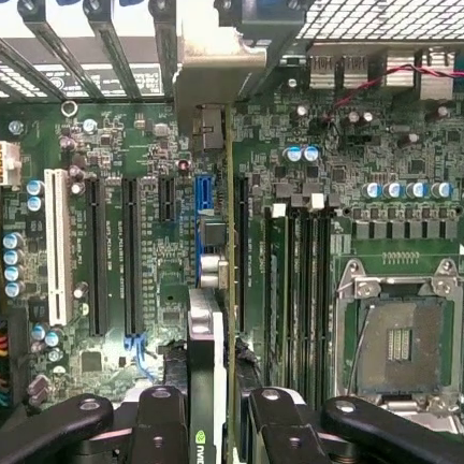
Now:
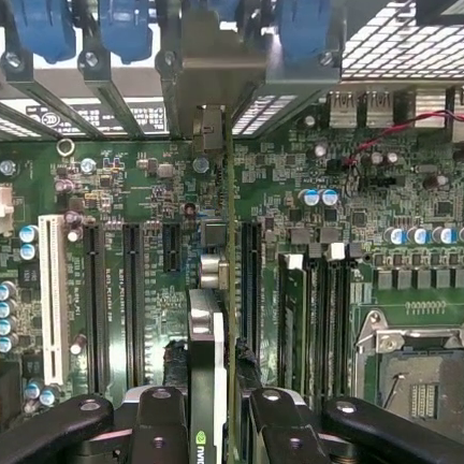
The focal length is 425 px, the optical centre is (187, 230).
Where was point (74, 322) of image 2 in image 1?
[77, 271]
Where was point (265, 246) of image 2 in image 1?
[252, 200]
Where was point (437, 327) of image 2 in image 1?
[411, 275]
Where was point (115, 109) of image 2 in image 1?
[115, 60]
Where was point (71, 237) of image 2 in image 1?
[74, 190]
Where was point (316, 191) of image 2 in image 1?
[298, 148]
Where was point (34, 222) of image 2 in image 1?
[40, 178]
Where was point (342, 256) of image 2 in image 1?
[321, 205]
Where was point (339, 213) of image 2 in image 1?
[321, 169]
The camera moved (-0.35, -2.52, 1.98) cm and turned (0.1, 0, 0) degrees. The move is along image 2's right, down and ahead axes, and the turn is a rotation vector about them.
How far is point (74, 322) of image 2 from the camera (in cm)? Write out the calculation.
Same point in image 1: (77, 271)
Lens distortion: small
Without the rotation = (77, 271) rotated by (-0.1, 0, 0) degrees = (77, 272)
Shift in y = 272 − 322 = -50 px
Pixels from centre = 272 − 230 = 42 px
Depth = (focal length × move down − pixels from centre × move ahead) ÷ shift = (425 × (-2.52) − 42 × 1.98) ÷ (-50) = (-1071 − 83.16) ÷ (-50) = -1154.16 ÷ (-50) = 23.1 cm
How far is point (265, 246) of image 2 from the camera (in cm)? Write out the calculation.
Same point in image 1: (252, 200)
Lens distortion: small
Without the rotation = (252, 200) rotated by (-0.1, 0, 0) degrees = (252, 201)
Shift in y = 201 − 246 = -45 px
Pixels from centre = 201 − 230 = -29 px
Depth = (focal length × move down − pixels from centre × move ahead) ÷ shift = (425 × (-2.52) − (-29) × 1.98) ÷ (-45) = (-1071 − (-57.42)) ÷ (-45) = -1013.58 ÷ (-45) = 22.5 cm
